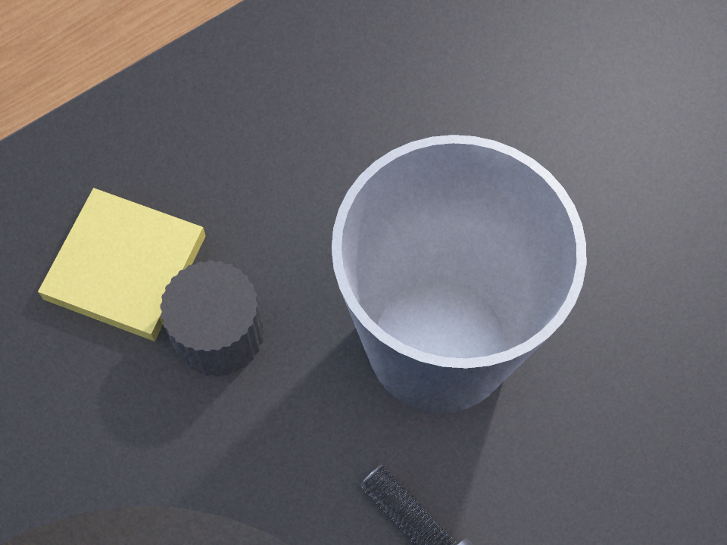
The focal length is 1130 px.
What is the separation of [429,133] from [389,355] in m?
0.145

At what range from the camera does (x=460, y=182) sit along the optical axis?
1.234ft

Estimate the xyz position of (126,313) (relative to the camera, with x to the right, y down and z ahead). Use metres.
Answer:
(-0.089, 0.015, 0.423)

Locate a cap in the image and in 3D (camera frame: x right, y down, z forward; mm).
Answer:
(213, 318), at (-53, 16, 400)

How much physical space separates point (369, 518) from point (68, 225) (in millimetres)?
165

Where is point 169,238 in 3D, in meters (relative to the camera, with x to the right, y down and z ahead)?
(-0.075, -0.013, 0.435)

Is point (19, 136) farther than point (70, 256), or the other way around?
point (19, 136)

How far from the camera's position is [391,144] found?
46.1 centimetres

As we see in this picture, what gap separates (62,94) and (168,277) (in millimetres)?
964

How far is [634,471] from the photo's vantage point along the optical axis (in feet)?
1.341

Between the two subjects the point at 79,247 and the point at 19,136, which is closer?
the point at 79,247

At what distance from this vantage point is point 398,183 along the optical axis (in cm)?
36.9

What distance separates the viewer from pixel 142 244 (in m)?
0.434

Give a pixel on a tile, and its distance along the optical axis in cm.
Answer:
(120,263), 43.1 cm

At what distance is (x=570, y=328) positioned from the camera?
0.430 meters

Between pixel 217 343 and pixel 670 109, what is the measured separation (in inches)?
8.40

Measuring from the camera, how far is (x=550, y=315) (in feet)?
1.155

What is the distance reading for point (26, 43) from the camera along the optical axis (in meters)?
1.353
